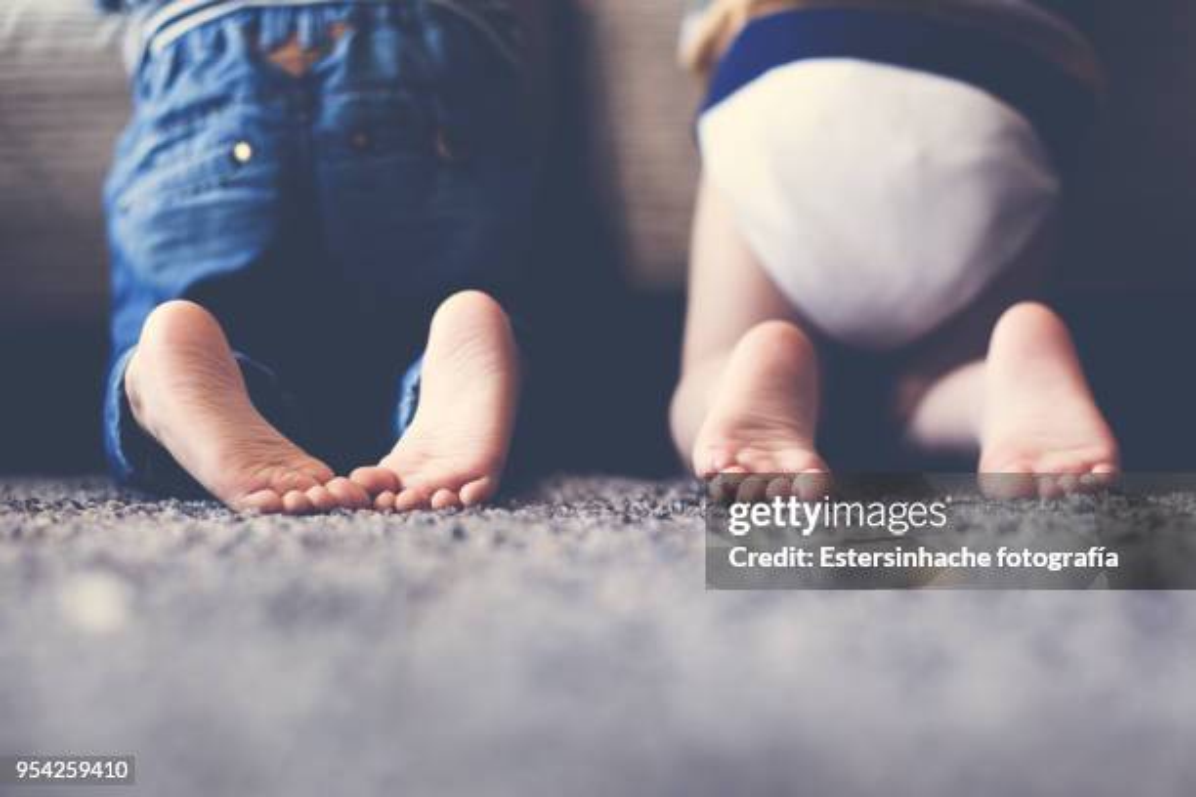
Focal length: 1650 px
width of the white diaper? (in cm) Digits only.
23.0
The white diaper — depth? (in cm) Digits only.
108.3
